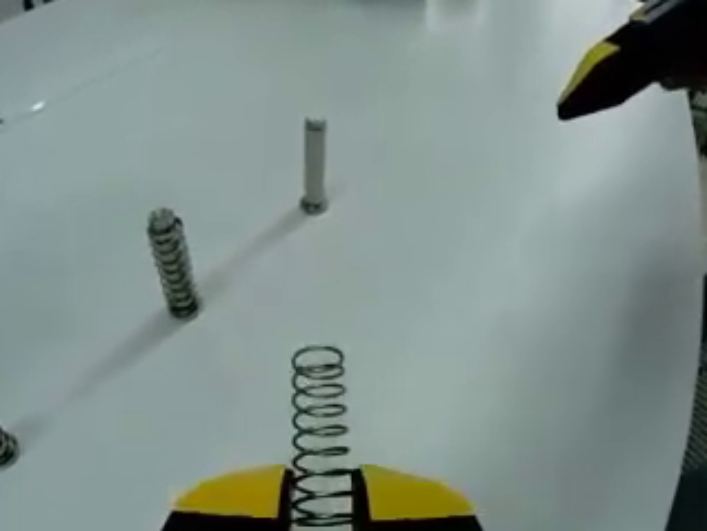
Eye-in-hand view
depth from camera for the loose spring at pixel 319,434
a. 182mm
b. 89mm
a

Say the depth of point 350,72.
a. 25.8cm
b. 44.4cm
b

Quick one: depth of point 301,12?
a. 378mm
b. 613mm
b

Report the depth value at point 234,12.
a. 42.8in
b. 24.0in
b

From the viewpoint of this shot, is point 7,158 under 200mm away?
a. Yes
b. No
b

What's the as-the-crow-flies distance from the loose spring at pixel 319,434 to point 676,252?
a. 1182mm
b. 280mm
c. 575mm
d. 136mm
b

